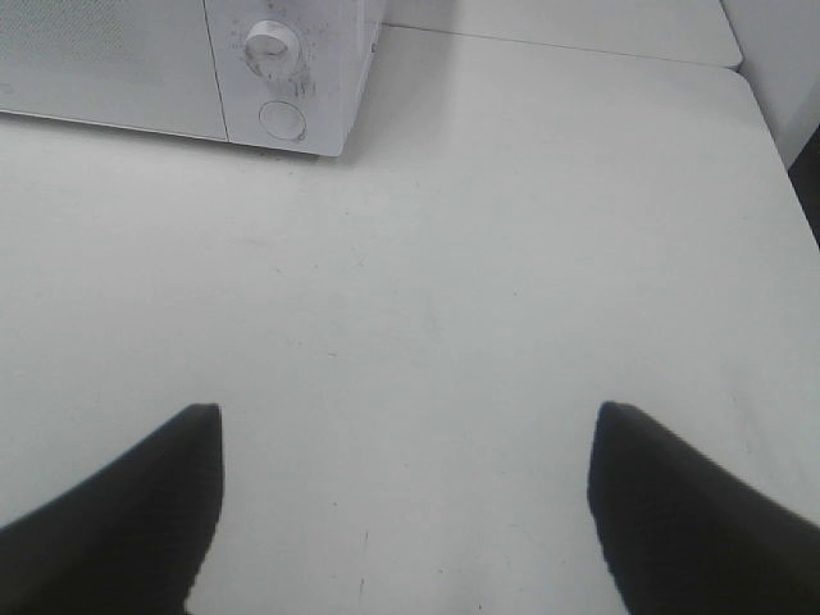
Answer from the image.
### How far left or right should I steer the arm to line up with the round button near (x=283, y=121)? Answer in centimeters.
left: 8.9 centimetres

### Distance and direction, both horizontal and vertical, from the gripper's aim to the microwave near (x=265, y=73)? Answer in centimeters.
left: 9.2 centimetres; up: 4.9 centimetres

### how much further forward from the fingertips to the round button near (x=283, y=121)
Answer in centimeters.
about 40.8 centimetres

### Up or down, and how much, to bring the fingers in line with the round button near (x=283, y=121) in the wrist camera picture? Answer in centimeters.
up: 1.3 centimetres

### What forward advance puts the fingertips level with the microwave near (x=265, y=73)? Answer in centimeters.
about 36.8 centimetres

